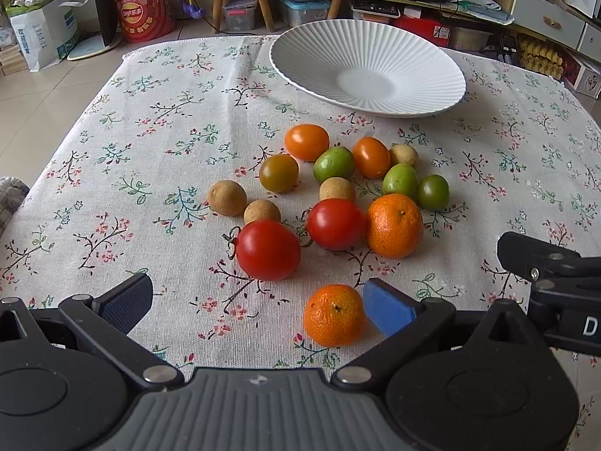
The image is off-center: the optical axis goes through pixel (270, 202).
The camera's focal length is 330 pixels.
camera frame is x right, y down, z forward. where is the big mandarin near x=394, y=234, in millimeters? -> [84, 20, 191]
